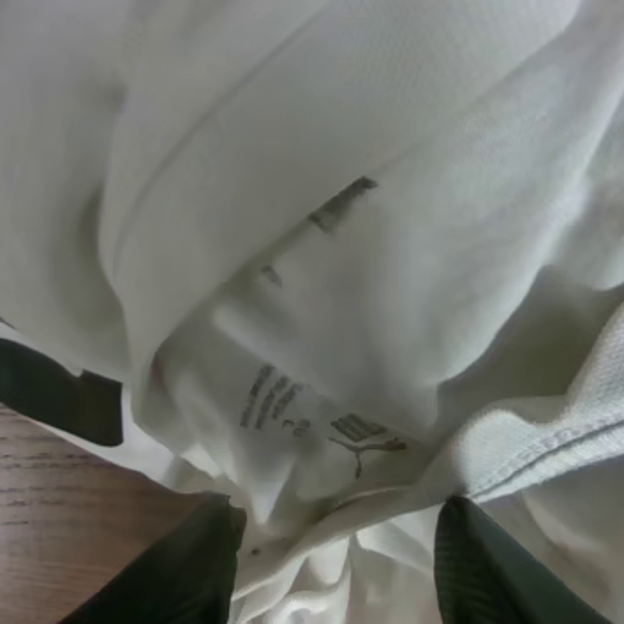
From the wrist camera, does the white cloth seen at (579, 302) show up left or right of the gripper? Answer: right
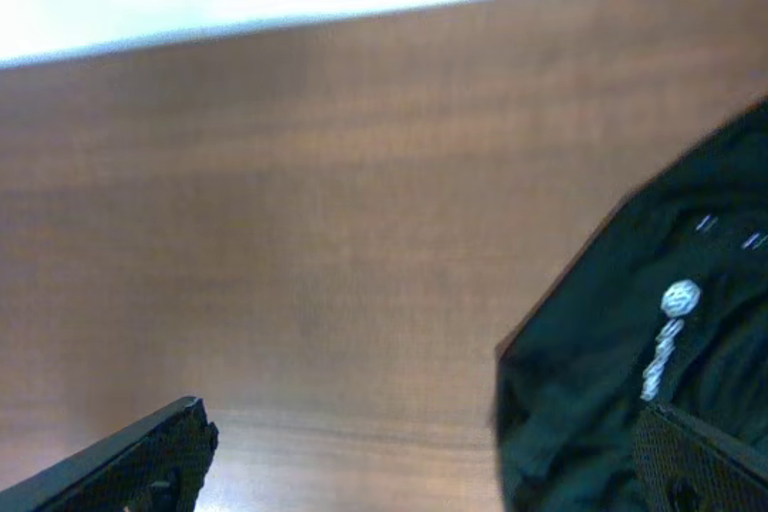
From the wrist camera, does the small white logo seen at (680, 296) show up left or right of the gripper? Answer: right
